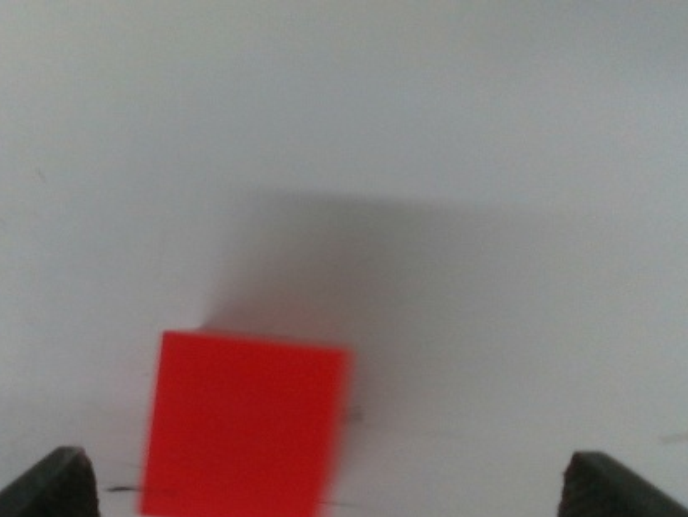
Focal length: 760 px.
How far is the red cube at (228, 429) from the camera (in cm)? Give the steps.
Physical span: about 4.7 cm
Edges: (151, 419), (334, 444)
Apparent span = sqrt((334 - 151)^2 + (444 - 419)^2) = 185 px
Distance from the camera = focal length * physical span / apparent span = 760 * 4.7 / 185 = 19.3 cm
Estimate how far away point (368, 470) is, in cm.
25.7
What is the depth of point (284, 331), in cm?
26.0
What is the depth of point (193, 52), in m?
0.257
